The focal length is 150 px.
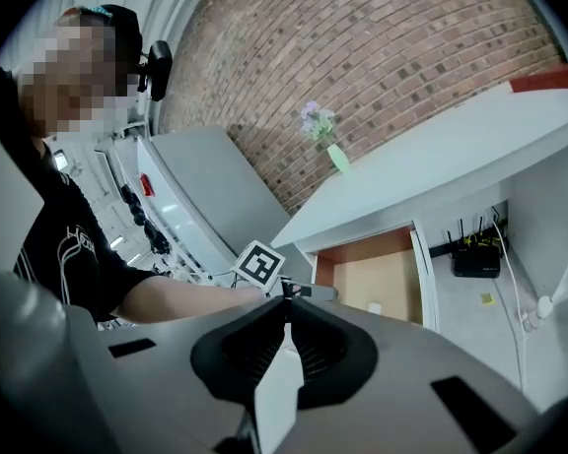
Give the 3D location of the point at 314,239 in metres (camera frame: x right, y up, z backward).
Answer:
(0.086, -0.037, -0.419)

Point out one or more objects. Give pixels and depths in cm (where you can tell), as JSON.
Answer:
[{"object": "drawer", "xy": [389, 280], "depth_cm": 35.5}, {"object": "router", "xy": [476, 259]}]

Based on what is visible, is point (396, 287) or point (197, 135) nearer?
point (396, 287)

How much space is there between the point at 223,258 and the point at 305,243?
0.461 metres

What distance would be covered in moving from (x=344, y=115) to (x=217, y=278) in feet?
4.279

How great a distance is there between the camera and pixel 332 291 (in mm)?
274

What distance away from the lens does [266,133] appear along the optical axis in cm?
88.6

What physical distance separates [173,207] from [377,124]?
1149 millimetres

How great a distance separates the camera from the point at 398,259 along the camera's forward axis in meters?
0.358

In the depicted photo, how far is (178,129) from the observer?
1249mm

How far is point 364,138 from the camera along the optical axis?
64.5 centimetres

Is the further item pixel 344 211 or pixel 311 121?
pixel 311 121

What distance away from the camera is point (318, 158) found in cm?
83.1

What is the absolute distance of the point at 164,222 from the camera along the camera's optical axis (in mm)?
973

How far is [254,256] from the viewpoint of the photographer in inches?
9.73

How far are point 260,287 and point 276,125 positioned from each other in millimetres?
949

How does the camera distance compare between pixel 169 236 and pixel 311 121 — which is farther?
pixel 169 236

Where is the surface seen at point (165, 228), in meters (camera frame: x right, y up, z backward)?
(-0.906, -0.023, -0.968)
